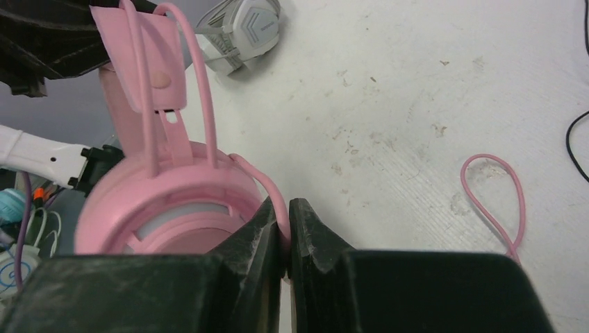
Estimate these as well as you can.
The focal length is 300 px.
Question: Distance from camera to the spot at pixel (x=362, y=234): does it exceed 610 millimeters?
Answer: No.

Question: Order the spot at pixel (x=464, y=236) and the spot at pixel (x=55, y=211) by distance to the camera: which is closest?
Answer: The spot at pixel (x=464, y=236).

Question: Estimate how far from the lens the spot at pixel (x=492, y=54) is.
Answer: 355 millimeters.

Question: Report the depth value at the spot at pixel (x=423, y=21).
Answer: 420 millimeters.

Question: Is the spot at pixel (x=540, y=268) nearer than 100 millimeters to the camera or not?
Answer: No.

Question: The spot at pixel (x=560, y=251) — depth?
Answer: 265 millimeters.

